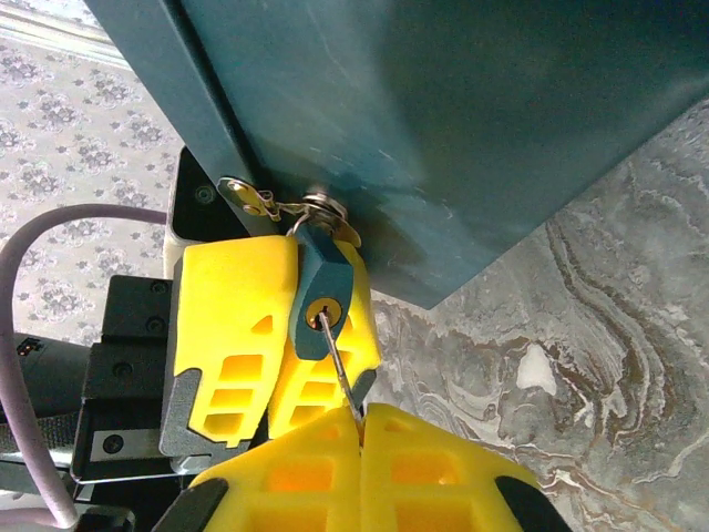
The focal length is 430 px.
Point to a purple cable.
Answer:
(11, 355)

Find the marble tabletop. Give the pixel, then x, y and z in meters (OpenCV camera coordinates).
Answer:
(598, 334), at (0.077, 0.022, 0.137)

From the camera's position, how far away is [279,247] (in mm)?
101

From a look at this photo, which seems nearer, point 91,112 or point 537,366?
point 537,366

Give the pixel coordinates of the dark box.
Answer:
(442,122)

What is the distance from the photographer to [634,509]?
11.6cm

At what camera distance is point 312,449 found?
0.073 metres

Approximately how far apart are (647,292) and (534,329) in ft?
0.160

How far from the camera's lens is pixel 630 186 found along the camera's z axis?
133 mm

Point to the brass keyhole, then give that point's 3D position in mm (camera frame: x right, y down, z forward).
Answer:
(324, 314), at (-7, 10, 95)

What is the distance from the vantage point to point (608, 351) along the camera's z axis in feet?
0.434

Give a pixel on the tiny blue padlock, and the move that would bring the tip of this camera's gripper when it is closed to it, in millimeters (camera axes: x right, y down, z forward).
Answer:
[321,285], offset (-8, -31, -1)

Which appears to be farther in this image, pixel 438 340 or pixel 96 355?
pixel 438 340

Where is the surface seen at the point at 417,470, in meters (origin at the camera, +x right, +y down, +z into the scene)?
(0.010, 0.034, 0.073)

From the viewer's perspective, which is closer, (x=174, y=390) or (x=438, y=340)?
(x=174, y=390)

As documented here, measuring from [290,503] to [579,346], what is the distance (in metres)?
0.119

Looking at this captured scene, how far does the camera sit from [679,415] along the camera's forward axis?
10.9cm

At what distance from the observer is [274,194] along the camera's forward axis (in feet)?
0.387

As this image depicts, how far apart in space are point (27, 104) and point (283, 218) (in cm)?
77.0

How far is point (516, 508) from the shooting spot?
2.20 inches

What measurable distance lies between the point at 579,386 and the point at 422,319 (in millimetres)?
126

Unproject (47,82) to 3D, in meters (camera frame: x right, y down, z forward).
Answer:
(-0.490, -0.292, 0.679)

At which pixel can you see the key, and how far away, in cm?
[338, 360], 9.7 cm
